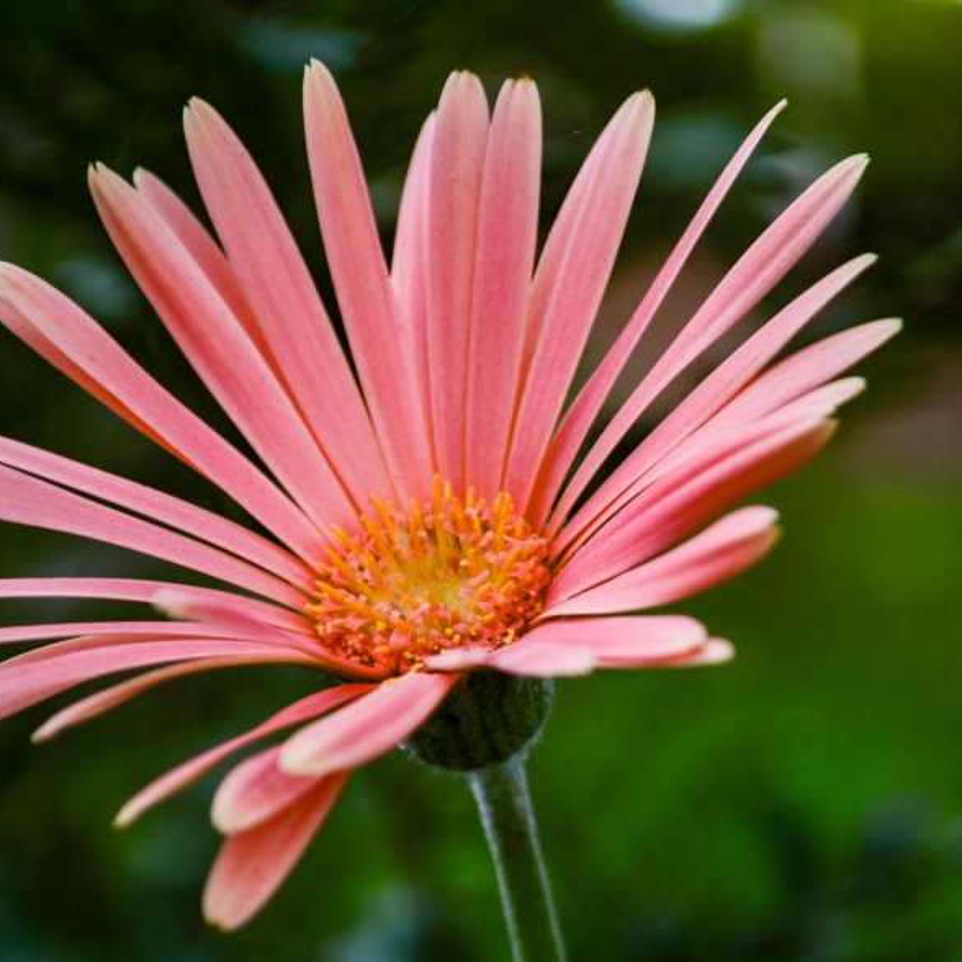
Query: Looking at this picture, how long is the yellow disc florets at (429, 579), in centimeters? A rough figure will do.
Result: 2 centimetres
